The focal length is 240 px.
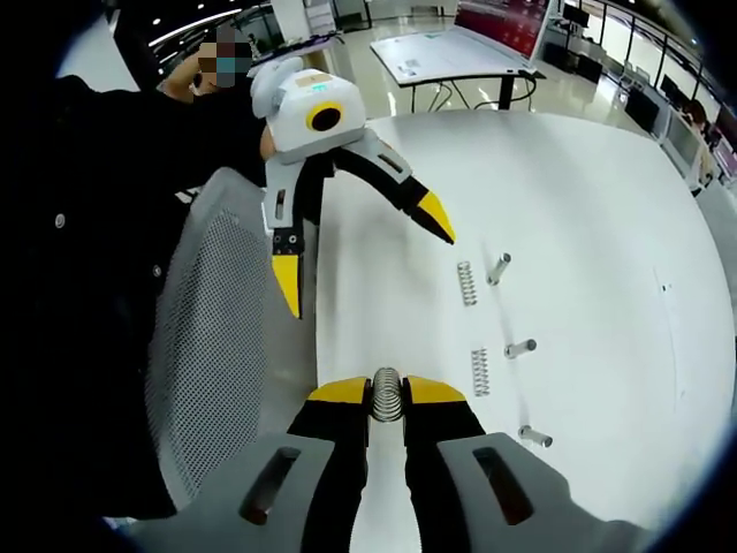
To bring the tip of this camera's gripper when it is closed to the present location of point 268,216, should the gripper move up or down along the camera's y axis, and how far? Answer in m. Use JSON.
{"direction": "up", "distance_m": 0.105}

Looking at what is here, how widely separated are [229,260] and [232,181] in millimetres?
94

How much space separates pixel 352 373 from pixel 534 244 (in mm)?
287

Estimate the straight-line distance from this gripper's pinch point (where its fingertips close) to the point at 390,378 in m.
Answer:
0.010

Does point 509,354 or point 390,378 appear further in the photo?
point 509,354

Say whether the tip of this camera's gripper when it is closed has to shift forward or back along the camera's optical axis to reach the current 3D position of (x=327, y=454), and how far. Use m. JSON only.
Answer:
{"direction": "back", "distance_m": 0.075}

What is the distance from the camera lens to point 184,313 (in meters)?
0.180

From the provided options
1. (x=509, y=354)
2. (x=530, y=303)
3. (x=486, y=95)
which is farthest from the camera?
(x=486, y=95)

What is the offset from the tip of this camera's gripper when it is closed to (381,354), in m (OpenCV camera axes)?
(-0.001, 0.031, 0.137)

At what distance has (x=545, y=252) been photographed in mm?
277

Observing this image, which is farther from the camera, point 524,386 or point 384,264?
point 384,264

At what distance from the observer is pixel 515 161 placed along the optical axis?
0.356m

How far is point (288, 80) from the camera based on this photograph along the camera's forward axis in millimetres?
128

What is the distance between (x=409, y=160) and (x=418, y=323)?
0.904 feet

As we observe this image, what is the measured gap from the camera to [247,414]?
0.676ft

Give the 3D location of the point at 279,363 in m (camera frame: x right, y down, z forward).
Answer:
(-0.123, 0.114, 0.270)

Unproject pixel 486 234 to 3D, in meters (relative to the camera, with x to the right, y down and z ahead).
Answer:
(0.145, -0.049, 0.305)

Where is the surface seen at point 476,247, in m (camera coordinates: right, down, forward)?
(0.126, -0.031, 0.299)

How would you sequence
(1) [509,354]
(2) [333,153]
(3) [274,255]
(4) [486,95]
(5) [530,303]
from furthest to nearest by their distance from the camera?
(4) [486,95], (5) [530,303], (1) [509,354], (2) [333,153], (3) [274,255]

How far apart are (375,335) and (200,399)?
8.18 inches

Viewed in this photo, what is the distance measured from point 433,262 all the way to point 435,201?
0.110 metres

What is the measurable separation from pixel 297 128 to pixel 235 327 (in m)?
0.208

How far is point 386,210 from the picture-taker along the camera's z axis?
0.348 meters

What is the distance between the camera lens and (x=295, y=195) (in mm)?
181

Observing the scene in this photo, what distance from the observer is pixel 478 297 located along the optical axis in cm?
27.0

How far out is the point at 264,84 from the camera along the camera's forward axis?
0.121 metres

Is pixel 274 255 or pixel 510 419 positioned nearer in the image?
pixel 274 255
